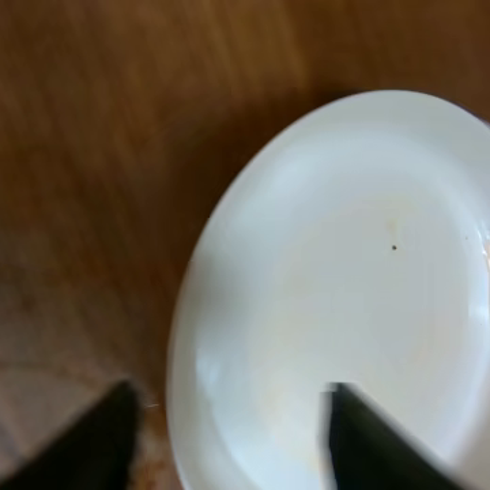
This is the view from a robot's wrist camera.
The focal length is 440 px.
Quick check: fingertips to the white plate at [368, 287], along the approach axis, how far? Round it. around 0.10 meters
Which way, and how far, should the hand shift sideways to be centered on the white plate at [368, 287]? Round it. right: 0.06 meters
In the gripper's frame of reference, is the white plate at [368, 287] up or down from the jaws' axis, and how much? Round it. down: 0.03 meters
